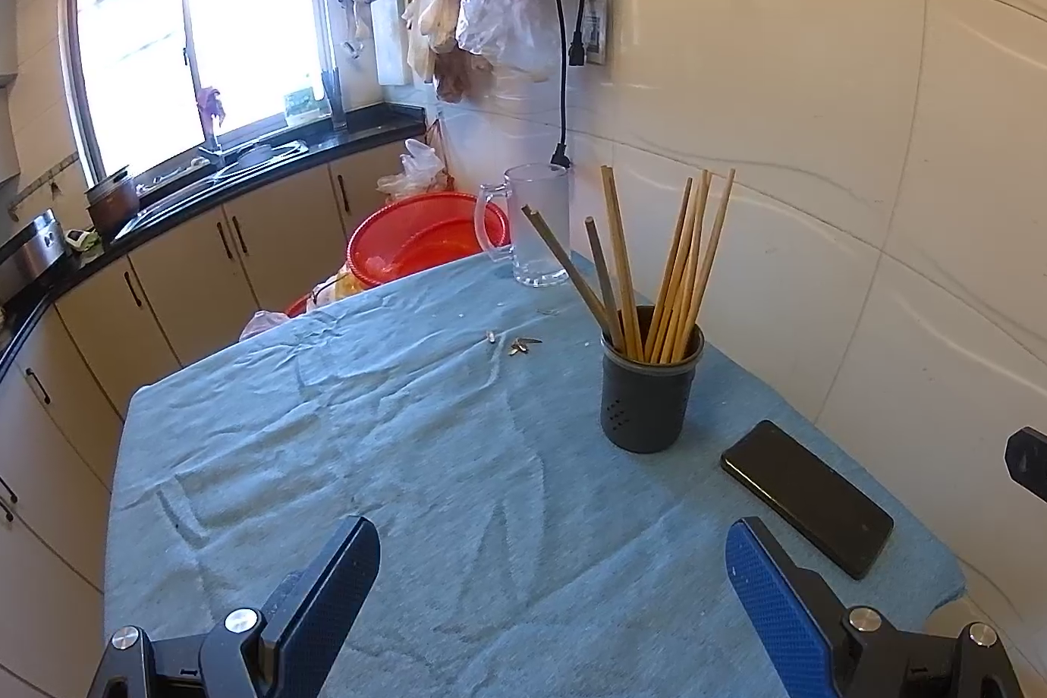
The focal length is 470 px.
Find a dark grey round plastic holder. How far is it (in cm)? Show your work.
Position in the image: (651, 396)
Endpoints: (601, 388), (691, 390)
Apparent size = √((691 - 601)² + (390 - 388)²) = 90 px
Physical size ≈ 7.2 cm
Distance from the camera = focal length × physical size / apparent size = 470 × 7.2 / 90 = 37.6 cm
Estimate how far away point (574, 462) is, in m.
0.394
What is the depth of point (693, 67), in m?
0.466
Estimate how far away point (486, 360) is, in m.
0.495
